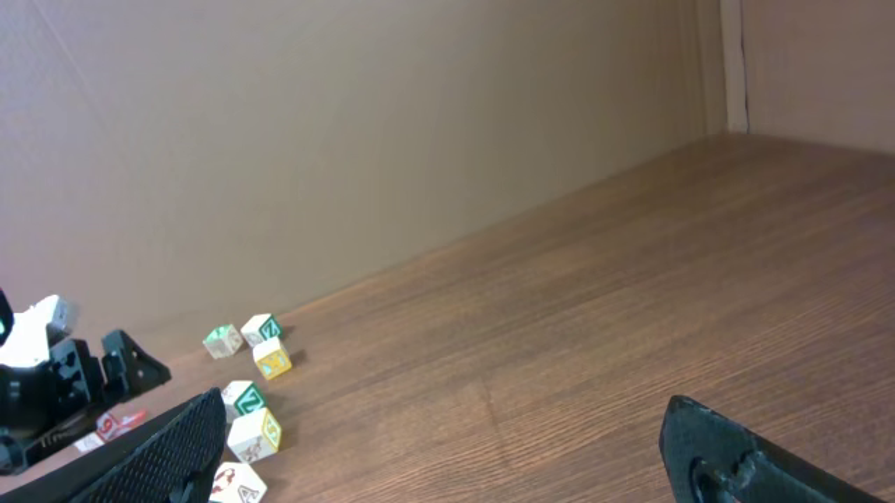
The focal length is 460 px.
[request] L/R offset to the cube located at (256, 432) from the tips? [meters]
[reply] left 0.155 m
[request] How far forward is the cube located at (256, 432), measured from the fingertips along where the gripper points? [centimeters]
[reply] 20.3 cm
